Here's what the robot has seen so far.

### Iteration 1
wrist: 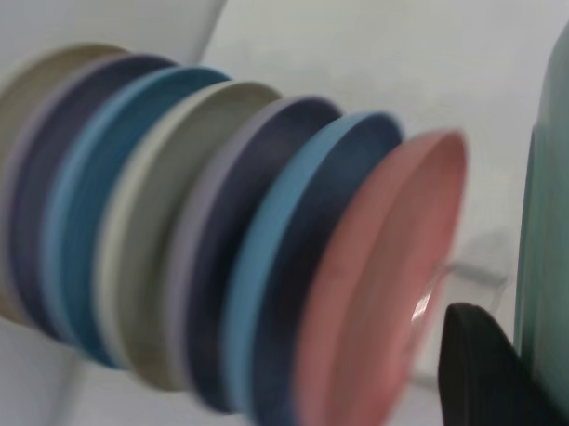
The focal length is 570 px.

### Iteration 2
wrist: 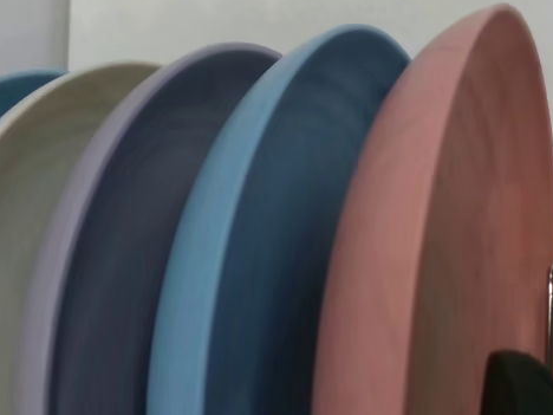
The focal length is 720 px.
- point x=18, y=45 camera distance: 15.3 in.
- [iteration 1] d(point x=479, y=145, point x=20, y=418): 16.5 in.
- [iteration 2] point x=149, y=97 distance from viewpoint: 7.1 in.
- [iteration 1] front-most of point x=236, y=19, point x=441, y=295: Point x=441, y=295.
